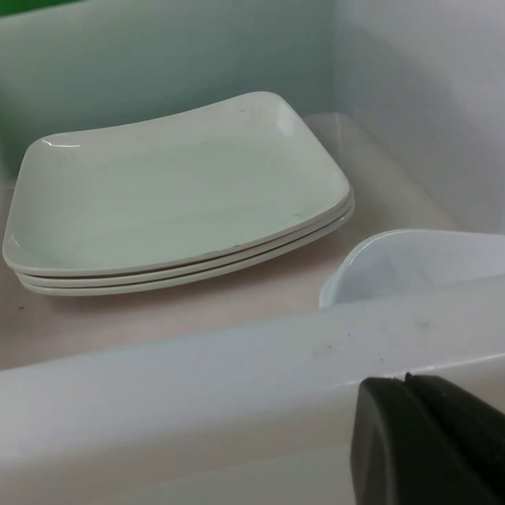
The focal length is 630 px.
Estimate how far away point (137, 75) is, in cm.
57.4
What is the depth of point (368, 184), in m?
0.479
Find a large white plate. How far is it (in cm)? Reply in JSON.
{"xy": [159, 193], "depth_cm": 48.9}
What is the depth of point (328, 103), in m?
0.600
